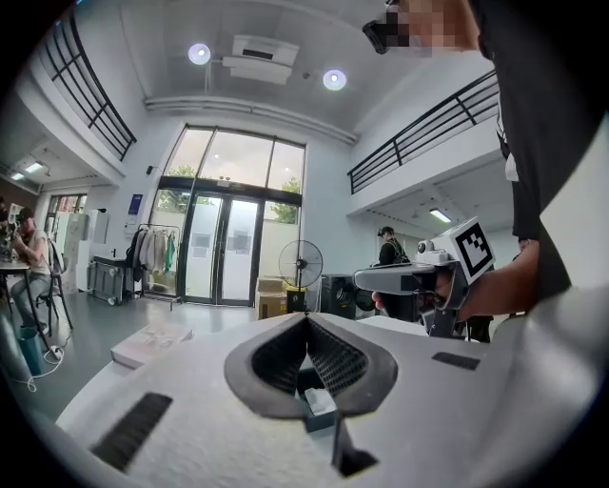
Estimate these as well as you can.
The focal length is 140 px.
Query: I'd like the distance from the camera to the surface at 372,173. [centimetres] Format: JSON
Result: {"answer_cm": 329.9}
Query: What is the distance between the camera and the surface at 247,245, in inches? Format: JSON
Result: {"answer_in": 125.2}
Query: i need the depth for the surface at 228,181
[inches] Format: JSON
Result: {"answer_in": 121.1}
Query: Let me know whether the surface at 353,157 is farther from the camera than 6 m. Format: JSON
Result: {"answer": false}
